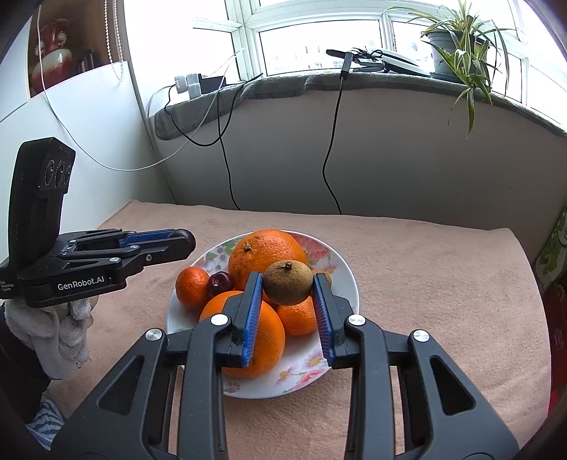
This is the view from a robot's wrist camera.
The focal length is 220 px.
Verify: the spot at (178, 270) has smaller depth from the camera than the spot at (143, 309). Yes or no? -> no
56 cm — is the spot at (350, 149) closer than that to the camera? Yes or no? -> yes
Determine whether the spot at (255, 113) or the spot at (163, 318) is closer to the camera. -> the spot at (163, 318)
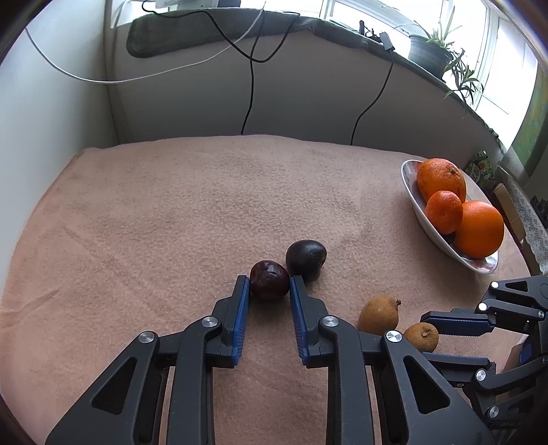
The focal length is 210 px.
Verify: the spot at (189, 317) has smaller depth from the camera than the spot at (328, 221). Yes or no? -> yes
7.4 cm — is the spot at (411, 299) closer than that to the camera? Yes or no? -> no
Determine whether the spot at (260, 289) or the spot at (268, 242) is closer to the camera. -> the spot at (260, 289)
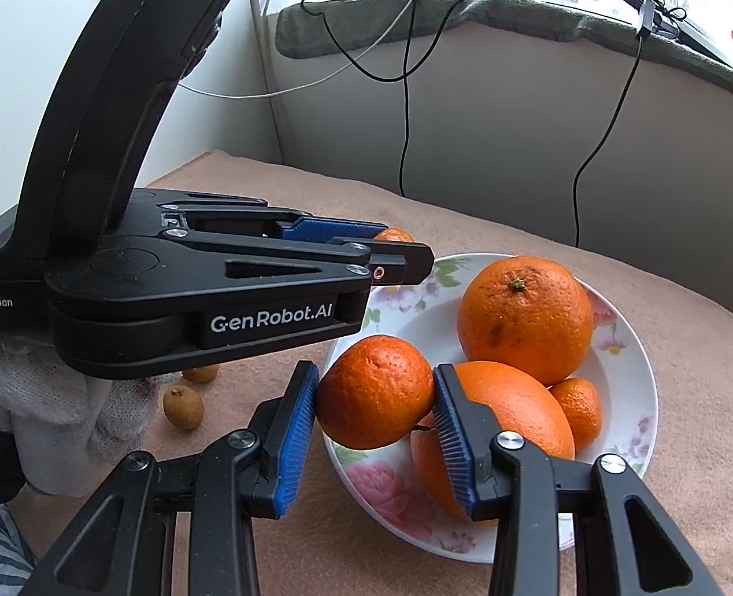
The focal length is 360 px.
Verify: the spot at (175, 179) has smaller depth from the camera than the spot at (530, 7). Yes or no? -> no
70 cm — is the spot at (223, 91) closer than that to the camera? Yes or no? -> yes
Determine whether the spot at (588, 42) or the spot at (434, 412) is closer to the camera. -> the spot at (434, 412)
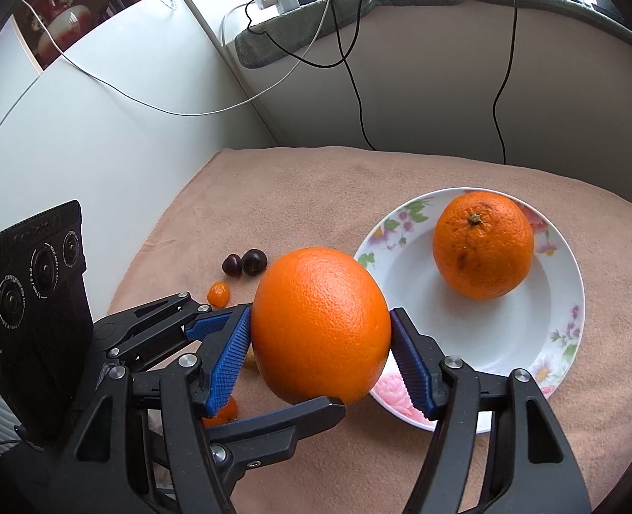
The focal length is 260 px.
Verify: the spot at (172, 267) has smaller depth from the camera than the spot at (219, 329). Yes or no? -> no
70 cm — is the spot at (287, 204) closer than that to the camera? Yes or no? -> yes
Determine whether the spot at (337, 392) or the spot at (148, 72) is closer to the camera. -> the spot at (337, 392)
